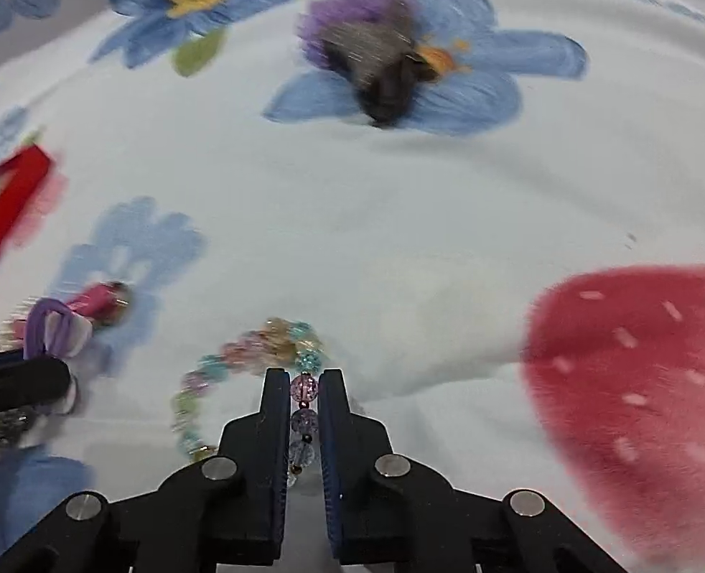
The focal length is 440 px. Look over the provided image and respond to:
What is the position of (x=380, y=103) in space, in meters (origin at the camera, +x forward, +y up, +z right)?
(0.198, 0.086, 0.015)

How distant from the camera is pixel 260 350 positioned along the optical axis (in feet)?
0.511

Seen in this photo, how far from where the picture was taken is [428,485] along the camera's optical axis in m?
0.077

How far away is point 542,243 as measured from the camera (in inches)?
5.75

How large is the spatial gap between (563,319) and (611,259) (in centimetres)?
3.1

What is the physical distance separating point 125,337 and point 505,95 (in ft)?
0.686

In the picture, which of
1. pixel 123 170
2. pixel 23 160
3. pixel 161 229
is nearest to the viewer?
pixel 161 229

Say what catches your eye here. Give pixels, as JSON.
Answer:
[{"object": "beaded bracelet", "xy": [250, 350]}]

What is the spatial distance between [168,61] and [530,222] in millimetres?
328

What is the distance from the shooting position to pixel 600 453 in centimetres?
9.9

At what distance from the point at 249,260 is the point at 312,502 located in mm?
104

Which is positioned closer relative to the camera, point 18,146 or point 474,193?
point 474,193

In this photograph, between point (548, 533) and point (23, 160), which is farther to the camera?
point (23, 160)

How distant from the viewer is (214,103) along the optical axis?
268mm

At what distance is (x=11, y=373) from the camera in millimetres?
138

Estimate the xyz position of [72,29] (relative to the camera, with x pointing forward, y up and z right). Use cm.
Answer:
(42.2, 33.9, -35.8)

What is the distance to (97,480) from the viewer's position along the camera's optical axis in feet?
0.454

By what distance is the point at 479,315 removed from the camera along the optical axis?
0.138m
